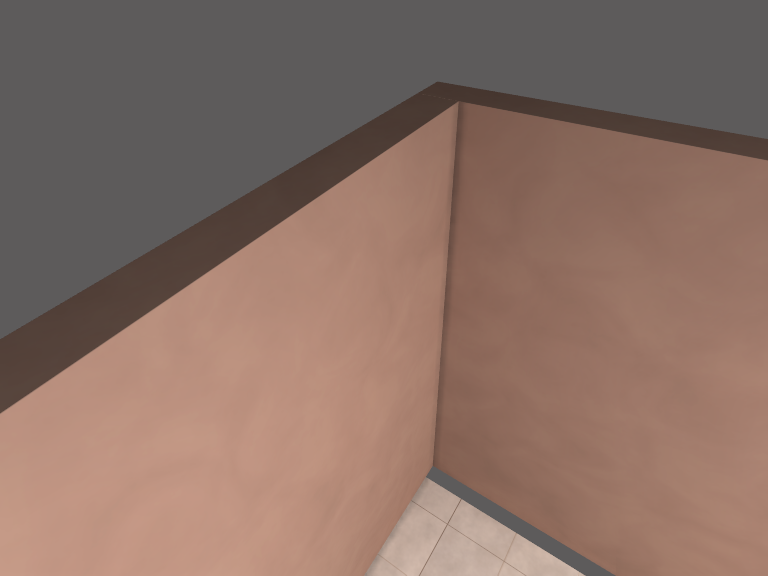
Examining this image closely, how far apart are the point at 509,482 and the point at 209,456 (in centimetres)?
223.5

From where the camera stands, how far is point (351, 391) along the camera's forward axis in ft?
5.588

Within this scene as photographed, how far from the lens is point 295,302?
3.979 feet

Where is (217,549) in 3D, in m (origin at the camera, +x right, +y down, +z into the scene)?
(-0.483, 0.759, 1.325)

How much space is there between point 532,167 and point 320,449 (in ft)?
4.103

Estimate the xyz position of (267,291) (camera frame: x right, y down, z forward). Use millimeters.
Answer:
(-281, 8, 1102)

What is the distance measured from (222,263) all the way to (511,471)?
95.04 inches

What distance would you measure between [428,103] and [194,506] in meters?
1.420

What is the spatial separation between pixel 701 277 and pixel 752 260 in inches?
5.59

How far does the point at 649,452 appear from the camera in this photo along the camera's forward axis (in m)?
2.023

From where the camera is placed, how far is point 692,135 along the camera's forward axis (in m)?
1.320

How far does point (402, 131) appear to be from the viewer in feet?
4.642

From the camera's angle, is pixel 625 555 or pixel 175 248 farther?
pixel 625 555

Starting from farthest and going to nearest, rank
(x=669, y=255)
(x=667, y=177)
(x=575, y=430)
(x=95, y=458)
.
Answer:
(x=575, y=430) > (x=669, y=255) > (x=667, y=177) > (x=95, y=458)

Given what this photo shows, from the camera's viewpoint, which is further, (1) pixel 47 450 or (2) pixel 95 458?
(2) pixel 95 458

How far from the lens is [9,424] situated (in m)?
0.707

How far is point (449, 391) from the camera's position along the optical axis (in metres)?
2.647

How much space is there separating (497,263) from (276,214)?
3.608ft

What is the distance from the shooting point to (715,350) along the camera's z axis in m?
1.574

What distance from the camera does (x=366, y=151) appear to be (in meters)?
1.319

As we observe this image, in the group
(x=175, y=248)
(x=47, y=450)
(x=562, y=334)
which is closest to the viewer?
(x=47, y=450)

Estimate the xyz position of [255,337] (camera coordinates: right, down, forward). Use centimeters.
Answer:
(-31.7, 12.2, 112.6)

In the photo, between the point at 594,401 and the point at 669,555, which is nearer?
the point at 594,401
